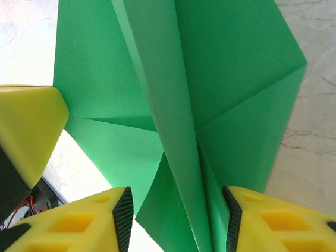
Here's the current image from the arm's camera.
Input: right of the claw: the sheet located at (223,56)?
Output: Yes
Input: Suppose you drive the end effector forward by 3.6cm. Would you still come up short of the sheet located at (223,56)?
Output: No
